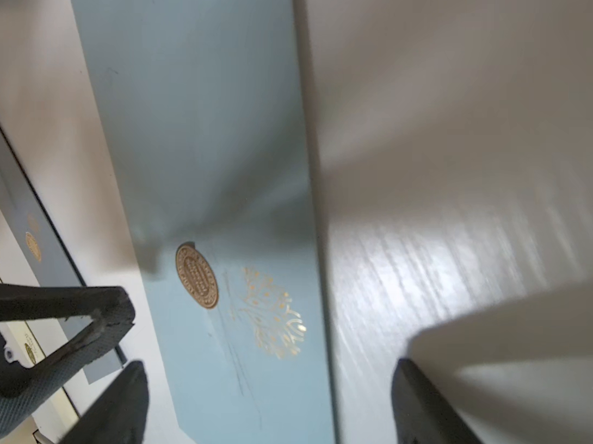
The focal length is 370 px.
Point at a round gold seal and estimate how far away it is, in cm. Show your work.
Location: (196, 274)
Endpoints: (181, 245), (212, 307)
Apparent size = √((212 − 181)² + (307 − 245)²) = 69 px
Actual size ≈ 2.8 cm
Distance from the camera = focal length × actual size ÷ apparent size = 370 × 2.8 ÷ 69 = 15.0 cm
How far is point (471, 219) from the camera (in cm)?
7.7
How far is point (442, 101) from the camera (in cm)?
7.3
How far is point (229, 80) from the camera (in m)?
0.106
